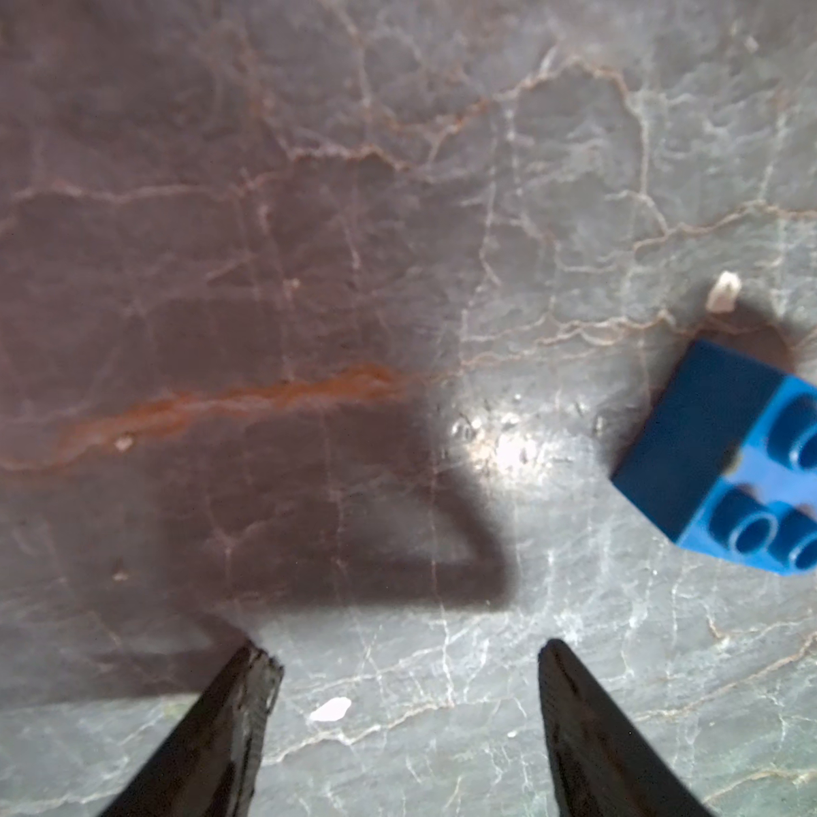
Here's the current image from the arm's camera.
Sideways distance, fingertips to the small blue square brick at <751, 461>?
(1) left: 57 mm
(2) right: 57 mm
2
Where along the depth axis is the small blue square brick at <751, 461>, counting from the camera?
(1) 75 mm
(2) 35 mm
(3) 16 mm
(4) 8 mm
1
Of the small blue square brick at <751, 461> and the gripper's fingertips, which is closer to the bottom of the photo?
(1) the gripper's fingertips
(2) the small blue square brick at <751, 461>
1
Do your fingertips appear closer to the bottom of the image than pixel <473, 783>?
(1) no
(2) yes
1
